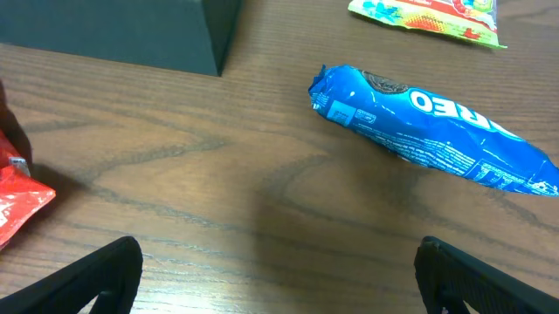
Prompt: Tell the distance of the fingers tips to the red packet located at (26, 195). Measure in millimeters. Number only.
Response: 170

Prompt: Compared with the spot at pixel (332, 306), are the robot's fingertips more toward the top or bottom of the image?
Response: top

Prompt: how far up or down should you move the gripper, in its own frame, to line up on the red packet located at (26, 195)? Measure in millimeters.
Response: down: 22

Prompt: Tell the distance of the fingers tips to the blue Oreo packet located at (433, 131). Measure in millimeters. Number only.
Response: 152

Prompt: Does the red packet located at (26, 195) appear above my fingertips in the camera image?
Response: yes

